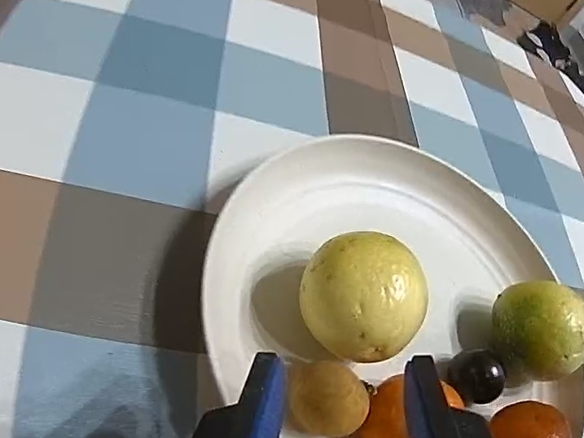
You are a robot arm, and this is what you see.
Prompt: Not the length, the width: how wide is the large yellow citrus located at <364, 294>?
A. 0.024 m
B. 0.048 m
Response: B

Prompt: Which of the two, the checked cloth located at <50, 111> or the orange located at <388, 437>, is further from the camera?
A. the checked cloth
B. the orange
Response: A

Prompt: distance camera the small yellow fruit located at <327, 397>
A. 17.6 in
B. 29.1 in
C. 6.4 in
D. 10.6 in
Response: C

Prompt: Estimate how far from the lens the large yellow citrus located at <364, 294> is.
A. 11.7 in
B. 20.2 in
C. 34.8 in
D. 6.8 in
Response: D

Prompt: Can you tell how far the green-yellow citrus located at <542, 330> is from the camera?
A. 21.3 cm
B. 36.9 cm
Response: A

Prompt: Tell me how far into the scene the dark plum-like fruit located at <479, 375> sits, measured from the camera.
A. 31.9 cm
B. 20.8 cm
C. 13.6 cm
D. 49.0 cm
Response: B

